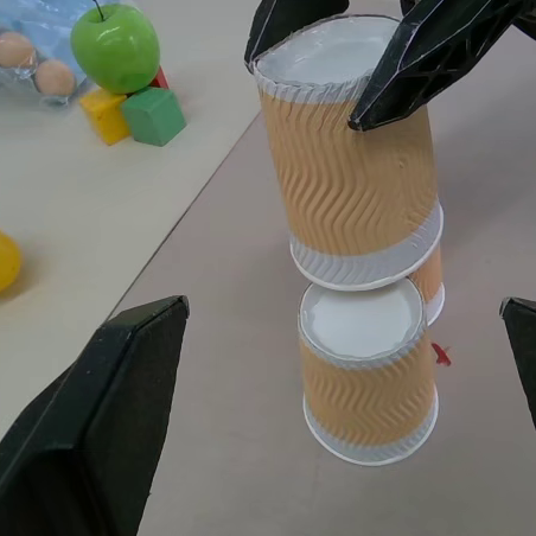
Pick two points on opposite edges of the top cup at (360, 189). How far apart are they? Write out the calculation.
True size: about 10.1 cm
Edges: (325, 20), (380, 286)
Size in the image = sqrt((380 - 325)^2 + (286 - 20)^2) = 272 px
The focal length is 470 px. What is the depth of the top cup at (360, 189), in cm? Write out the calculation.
Depth = focal length * true size / size in the image = 470 * 10.1 / 272 = 17.5 cm
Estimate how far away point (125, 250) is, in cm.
37.2
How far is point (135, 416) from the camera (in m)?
0.072
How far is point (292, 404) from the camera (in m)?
0.262
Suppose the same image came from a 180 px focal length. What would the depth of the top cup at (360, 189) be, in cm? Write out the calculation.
Depth = focal length * true size / size in the image = 180 * 10.1 / 272 = 6.7 cm
